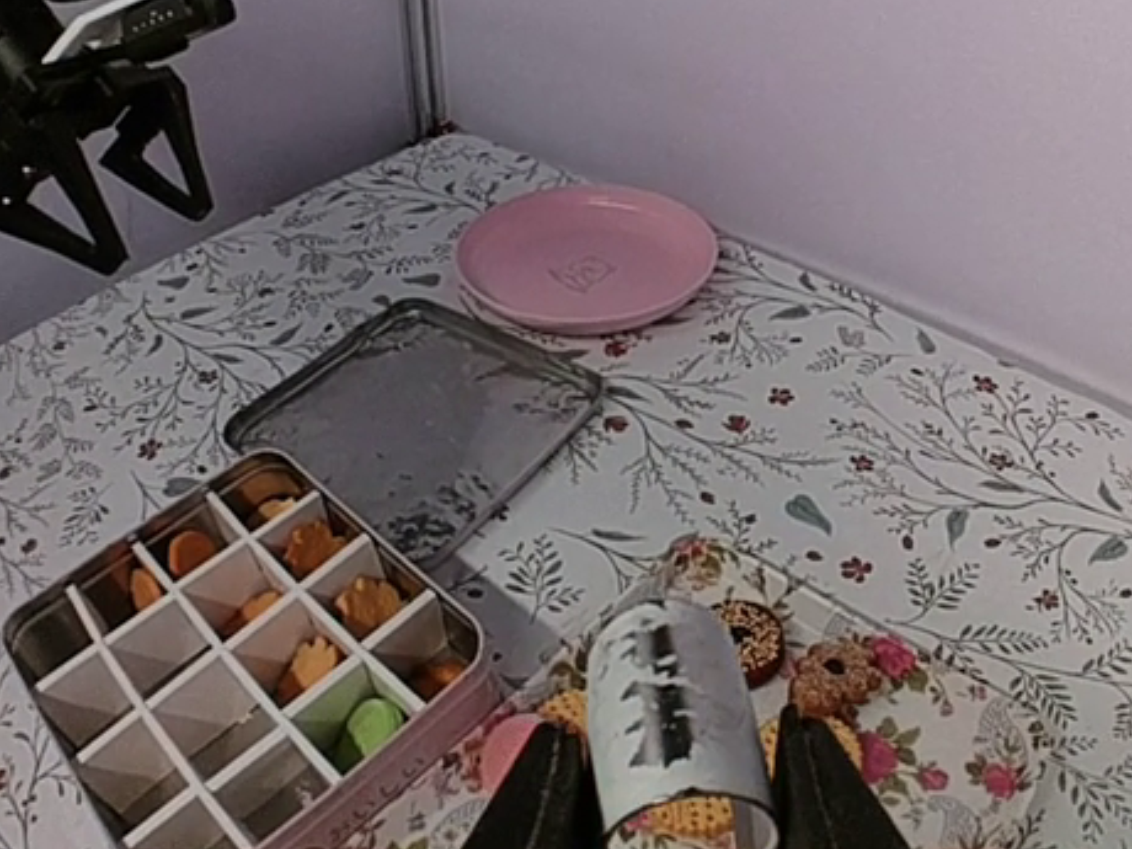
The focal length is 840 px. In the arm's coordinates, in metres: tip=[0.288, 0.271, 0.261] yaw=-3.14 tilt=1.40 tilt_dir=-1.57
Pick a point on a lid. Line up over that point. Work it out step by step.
Lid: at (424, 417)
Going straight down, the gripper lands at: (680, 753)
Offset right in the picture ≈ -0.149 m
Offset up in the picture ≈ 0.334 m
Picture right, in the arm's axes = (cos(yaw), sin(yaw)) = (cos(-3.14), sin(-3.14)) = (-1.000, -0.002)
Picture up, in the arm's axes = (-sin(yaw), cos(yaw)) = (0.002, -1.000)
Move = offset right × picture right + offset up × picture up = -0.149 × (-1.000, -0.002) + 0.334 × (0.002, -1.000) = (0.150, -0.334) m
Goal = tip + move = (0.288, 0.271) + (0.150, -0.334) = (0.438, -0.063) m
Length of the move = √(0.150² + (-0.334)²) = 0.366 m
Lined up already (within 0.02 m)? 0.366 ≥ 0.02, so no
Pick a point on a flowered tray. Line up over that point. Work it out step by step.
Flowered tray: at (953, 749)
Going straight down, the gripper lands at: (680, 753)
Offset right in the picture ≈ 0.131 m
Offset up in the picture ≈ 0.115 m
Picture right, in the arm's axes = (cos(yaw), sin(yaw)) = (cos(-3.14), sin(-3.14)) = (-1.000, -0.002)
Picture up, in the arm's axes = (-sin(yaw), cos(yaw)) = (0.002, -1.000)
Move = offset right × picture right + offset up × picture up = 0.131 × (-1.000, -0.002) + 0.115 × (0.002, -1.000) = (-0.131, -0.115) m
Goal = tip + move = (0.288, 0.271) + (-0.131, -0.115) = (0.157, 0.156) m
Length of the move = √((-0.131)² + (-0.115)²) = 0.174 m
Lined up already (within 0.02 m)? 0.174 ≥ 0.02, so no
